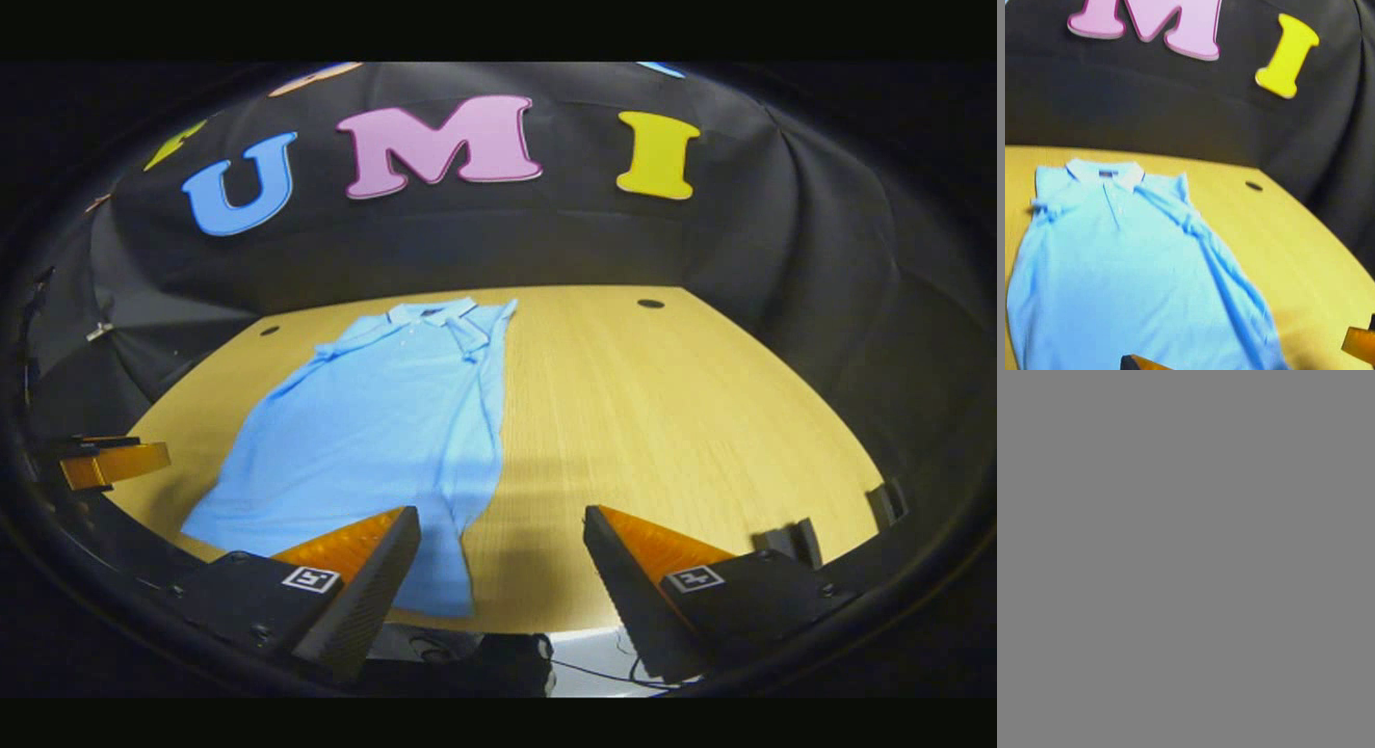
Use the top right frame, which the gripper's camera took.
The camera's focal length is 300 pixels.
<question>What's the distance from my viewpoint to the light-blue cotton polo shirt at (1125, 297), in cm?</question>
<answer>29.0 cm.</answer>
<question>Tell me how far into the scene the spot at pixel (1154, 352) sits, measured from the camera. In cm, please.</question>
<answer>24.0 cm.</answer>
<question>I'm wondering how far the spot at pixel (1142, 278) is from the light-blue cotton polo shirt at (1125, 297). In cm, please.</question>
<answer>4.2 cm.</answer>
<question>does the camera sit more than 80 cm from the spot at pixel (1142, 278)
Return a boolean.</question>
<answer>False</answer>
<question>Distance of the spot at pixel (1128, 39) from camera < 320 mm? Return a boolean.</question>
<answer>False</answer>
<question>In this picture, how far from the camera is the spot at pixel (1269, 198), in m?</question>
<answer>0.744 m.</answer>
